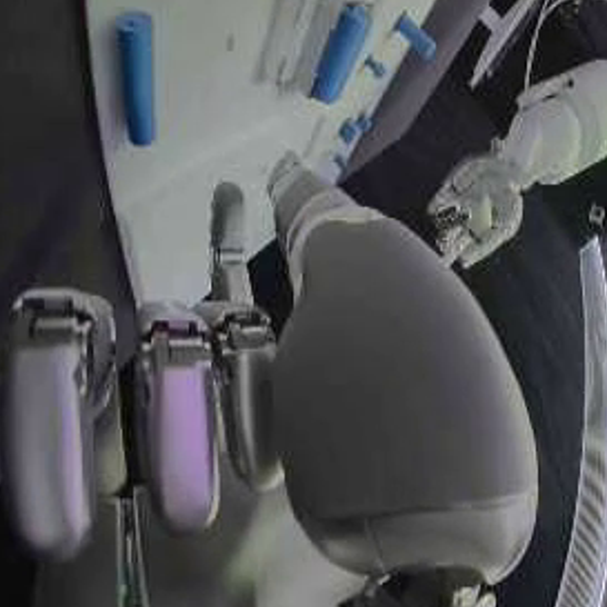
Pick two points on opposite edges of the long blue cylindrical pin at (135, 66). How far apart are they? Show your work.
True size ≈ 4.9 cm
Edges: (134, 12), (137, 145)
Size in pixels = √((137 − 134)² + (145 − 12)²) = 133 px
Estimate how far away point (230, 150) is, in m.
0.223
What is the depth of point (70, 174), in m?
0.123
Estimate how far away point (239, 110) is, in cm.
19.5
